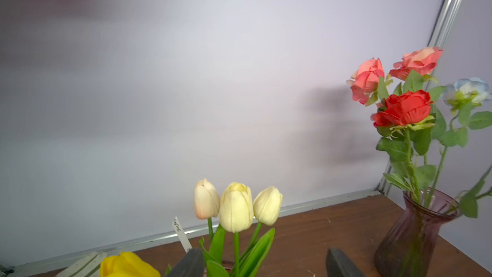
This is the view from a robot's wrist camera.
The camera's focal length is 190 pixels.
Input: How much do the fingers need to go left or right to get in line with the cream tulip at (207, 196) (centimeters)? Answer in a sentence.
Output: Measured left/right from the fingertips, the cream tulip at (207, 196) sits 6.5 centimeters to the left.
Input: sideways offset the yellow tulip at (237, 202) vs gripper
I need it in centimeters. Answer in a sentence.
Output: The left-right offset of the yellow tulip at (237, 202) with respect to the end effector is 2.5 centimeters to the left.
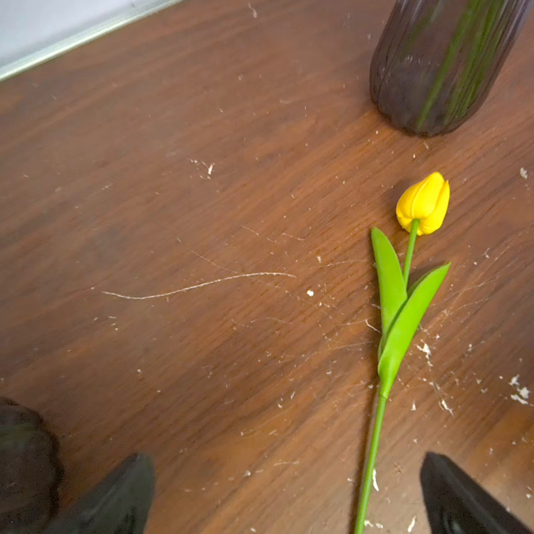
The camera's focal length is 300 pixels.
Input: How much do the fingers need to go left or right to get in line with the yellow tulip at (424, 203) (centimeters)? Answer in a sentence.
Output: Measured left/right from the fingertips, the yellow tulip at (424, 203) sits 10.6 centimeters to the right.
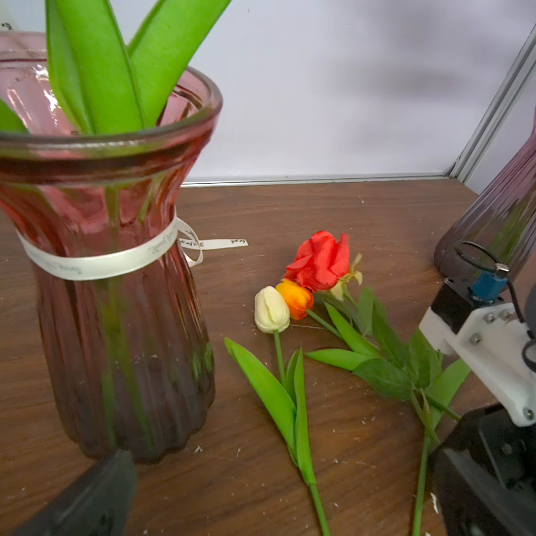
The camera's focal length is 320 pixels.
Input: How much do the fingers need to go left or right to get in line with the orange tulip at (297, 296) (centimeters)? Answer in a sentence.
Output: Measured left/right from the fingertips, the orange tulip at (297, 296) sits 1.7 centimeters to the right.
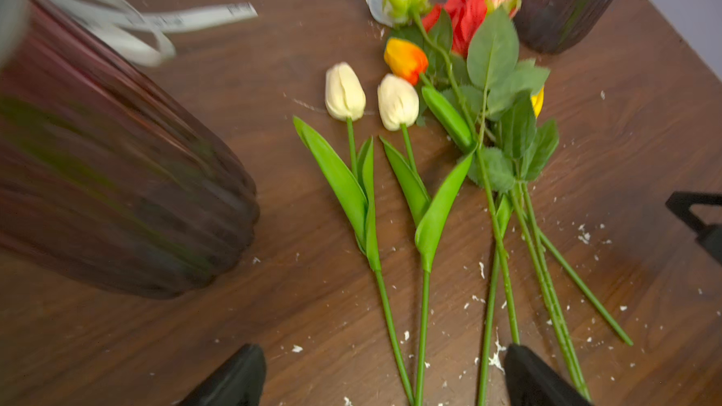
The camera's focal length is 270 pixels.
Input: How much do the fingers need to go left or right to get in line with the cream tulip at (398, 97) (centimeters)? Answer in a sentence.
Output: Measured left/right from the fingertips, the cream tulip at (398, 97) sits 1.5 centimeters to the right.
